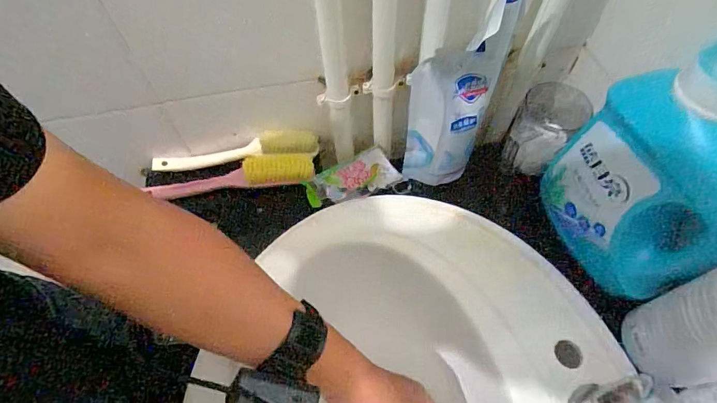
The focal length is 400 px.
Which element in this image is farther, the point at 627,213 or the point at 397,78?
the point at 397,78

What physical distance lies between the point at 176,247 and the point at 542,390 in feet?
1.205

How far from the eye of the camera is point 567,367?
40.6 centimetres

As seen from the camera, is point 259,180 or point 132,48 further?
point 259,180

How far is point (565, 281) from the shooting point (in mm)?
442

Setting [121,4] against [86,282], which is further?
[121,4]

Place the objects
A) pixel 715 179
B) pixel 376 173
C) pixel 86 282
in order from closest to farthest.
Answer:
1. pixel 86 282
2. pixel 715 179
3. pixel 376 173

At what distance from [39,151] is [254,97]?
0.259m

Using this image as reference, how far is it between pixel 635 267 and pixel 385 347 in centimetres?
28.6

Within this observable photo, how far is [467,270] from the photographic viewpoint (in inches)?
18.30

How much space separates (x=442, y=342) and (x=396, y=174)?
212mm

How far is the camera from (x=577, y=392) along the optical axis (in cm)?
38.4

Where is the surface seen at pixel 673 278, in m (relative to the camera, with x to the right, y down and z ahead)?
(0.302, 0.074, 0.384)

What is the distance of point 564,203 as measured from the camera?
0.460 metres

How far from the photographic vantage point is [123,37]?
0.402 m

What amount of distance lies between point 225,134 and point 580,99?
45.3 cm

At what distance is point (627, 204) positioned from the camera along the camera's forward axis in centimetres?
37.9

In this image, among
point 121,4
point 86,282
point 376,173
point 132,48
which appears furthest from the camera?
point 376,173

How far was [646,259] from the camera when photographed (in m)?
0.396

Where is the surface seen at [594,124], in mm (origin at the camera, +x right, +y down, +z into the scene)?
(232, -76, 396)

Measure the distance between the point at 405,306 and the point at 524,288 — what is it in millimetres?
137

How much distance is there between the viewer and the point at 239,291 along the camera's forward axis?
31.3 cm

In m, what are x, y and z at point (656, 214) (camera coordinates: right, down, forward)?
(0.270, 0.011, 0.363)
